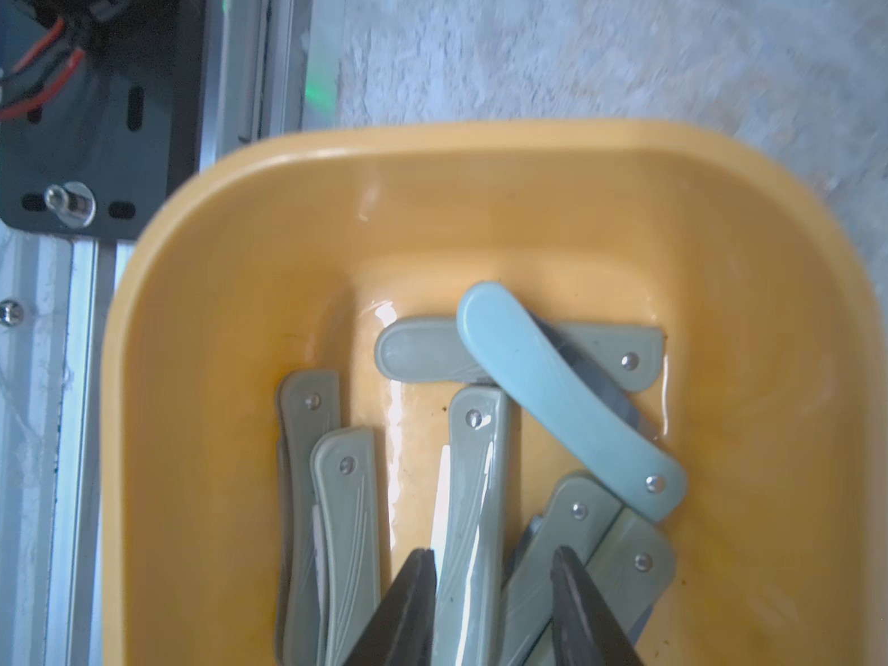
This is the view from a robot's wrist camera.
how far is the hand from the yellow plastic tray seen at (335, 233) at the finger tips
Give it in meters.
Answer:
0.09 m
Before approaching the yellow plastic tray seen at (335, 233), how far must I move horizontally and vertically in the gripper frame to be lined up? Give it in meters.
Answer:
left: 0.05 m; up: 0.07 m
